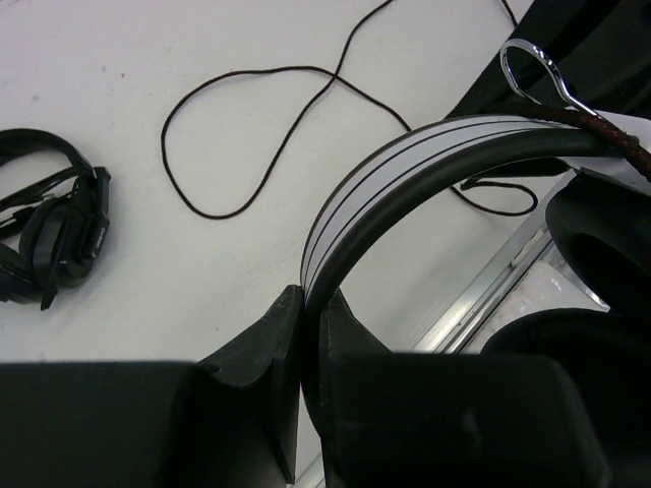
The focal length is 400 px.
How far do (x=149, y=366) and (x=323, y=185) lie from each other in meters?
0.446

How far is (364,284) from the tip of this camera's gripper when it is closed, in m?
0.296

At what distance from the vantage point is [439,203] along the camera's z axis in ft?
1.555

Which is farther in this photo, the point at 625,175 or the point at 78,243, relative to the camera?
the point at 78,243

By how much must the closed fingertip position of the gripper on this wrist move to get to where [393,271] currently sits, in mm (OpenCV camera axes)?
(78, 9, 297)

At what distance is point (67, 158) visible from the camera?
461 mm

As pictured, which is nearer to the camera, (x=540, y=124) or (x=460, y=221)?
(x=540, y=124)

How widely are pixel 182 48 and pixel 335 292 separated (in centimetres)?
52.3

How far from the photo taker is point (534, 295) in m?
0.440

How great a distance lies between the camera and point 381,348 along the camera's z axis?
0.086m

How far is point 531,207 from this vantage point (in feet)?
1.568

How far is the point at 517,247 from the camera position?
1.519 feet

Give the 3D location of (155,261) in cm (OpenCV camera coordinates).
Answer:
(-19.1, 1.4, 43.6)

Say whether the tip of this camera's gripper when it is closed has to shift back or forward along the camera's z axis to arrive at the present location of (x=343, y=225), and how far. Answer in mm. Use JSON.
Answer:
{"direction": "back", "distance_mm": 31}

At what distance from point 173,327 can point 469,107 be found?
1.181 feet

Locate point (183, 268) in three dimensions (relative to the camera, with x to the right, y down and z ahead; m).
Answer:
(-0.159, 0.022, 0.435)

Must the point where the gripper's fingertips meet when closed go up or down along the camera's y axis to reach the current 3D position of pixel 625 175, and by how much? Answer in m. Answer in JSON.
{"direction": "up", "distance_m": 0.038}

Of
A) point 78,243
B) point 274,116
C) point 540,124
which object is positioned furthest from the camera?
point 274,116

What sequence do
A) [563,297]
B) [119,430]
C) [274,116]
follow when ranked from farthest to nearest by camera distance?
[274,116] → [563,297] → [119,430]

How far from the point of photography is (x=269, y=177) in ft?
1.546

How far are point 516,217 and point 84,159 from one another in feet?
1.646

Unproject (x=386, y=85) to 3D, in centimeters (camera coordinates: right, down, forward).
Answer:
(7.5, -21.3, 51.7)

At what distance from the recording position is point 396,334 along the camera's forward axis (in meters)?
0.427

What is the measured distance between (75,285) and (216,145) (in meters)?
0.217

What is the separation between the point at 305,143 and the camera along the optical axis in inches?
19.13

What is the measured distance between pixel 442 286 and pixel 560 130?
350 millimetres

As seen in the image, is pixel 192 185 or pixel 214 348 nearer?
pixel 214 348
